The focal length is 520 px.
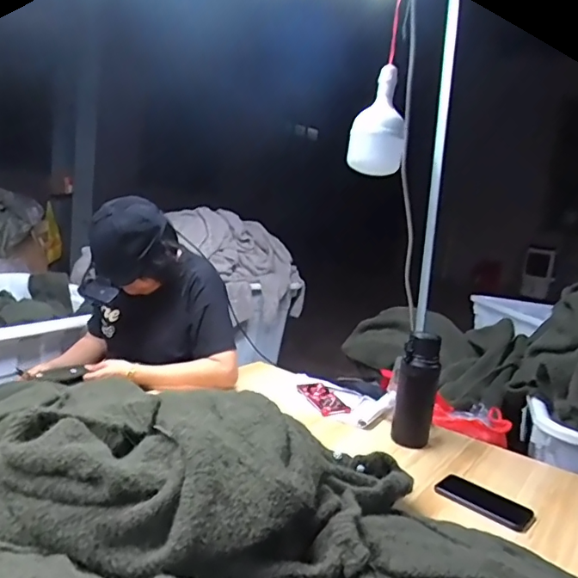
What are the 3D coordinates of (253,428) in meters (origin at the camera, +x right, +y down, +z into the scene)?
(-0.048, 0.189, 0.696)

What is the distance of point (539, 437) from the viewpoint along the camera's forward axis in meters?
1.202

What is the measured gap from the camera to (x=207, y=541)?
566 mm

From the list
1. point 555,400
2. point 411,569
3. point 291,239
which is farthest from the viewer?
point 291,239

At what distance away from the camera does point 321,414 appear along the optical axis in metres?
1.193

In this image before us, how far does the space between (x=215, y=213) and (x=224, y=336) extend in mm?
1169

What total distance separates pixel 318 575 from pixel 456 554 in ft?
0.658

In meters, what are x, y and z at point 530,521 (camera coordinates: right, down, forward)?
(0.411, 0.397, 0.880)

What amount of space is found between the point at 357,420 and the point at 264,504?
1.869 ft

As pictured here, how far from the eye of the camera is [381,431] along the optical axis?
1.118 m

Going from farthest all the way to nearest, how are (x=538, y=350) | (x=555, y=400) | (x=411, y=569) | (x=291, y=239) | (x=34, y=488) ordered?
1. (x=291, y=239)
2. (x=538, y=350)
3. (x=555, y=400)
4. (x=411, y=569)
5. (x=34, y=488)

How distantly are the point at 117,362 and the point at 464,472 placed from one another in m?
0.791

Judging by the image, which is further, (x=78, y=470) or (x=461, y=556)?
(x=461, y=556)

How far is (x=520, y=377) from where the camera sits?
4.415 ft

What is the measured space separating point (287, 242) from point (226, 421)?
171.3 cm

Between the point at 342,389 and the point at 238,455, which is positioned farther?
the point at 342,389

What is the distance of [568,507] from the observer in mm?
935

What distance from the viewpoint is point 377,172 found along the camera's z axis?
1180 mm

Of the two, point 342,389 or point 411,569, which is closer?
point 411,569

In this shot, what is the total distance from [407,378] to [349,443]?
194 millimetres

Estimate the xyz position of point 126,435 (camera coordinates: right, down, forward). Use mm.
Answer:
(-210, 189, 666)

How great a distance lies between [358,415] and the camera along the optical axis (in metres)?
1.185

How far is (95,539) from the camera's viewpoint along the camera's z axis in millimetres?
552
